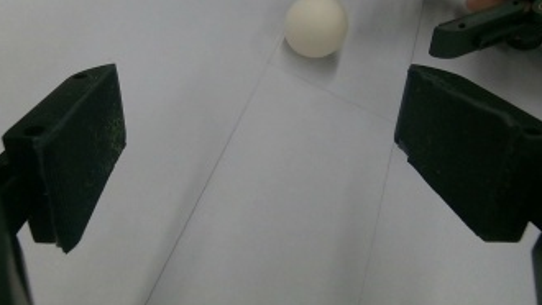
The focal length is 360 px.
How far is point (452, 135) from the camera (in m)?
0.071
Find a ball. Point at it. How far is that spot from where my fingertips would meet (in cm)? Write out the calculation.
Where the fingertips would meet: at (253, 101), depth: about 10.8 cm
Ball: at (316, 23), depth: about 21.3 cm
Forward = object depth - fingertip depth = 21.3 - 10.8 = 10.5 cm
Right of the fingertips: about 4.2 cm
Down from the fingertips: about -5.1 cm
Total distance = sqrt(forward^2 + right^2 + down^2) = sqrt(10.5^2 + 4.2^2 + (-5.1)^2) = 12.4 cm
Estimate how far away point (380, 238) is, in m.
0.189
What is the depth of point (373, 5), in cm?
28.5
